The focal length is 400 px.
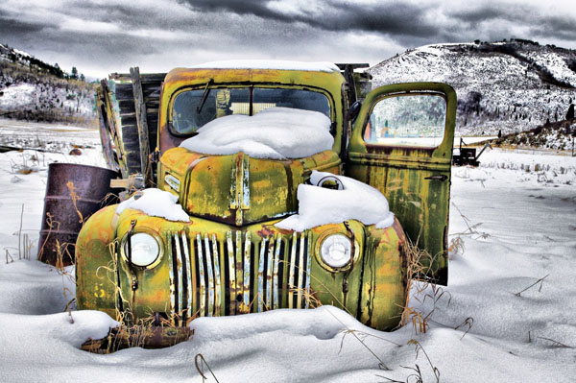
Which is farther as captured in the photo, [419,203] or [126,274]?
[419,203]

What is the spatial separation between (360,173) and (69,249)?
2.80 meters

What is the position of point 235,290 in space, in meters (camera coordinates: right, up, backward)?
(-0.28, -0.53, -2.17)

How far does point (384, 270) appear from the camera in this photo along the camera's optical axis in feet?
7.20

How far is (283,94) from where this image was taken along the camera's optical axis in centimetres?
343

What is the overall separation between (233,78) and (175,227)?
164 cm

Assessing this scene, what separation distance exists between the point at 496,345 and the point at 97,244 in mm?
2267

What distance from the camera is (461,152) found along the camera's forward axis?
48.2 ft

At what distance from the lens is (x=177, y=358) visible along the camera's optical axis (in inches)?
76.4

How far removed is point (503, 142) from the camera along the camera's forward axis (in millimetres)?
24438

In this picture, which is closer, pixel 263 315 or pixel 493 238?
pixel 263 315

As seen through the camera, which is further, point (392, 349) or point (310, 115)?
point (310, 115)

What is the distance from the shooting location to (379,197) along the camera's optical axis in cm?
259

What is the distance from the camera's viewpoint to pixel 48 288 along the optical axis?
2.94 metres

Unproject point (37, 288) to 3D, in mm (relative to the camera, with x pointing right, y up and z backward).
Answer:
(-1776, -688, -2867)

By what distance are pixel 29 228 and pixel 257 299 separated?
3.85 meters

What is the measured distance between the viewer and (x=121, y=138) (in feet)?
15.0

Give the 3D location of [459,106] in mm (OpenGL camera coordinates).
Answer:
(24401, 12166, -57500)

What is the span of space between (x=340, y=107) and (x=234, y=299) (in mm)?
1994

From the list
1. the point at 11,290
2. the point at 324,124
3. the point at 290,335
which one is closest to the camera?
the point at 290,335

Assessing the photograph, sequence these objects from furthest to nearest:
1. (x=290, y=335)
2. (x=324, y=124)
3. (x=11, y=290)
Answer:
(x=324, y=124) > (x=11, y=290) > (x=290, y=335)

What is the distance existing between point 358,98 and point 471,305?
260 centimetres

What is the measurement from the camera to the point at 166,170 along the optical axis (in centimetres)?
294
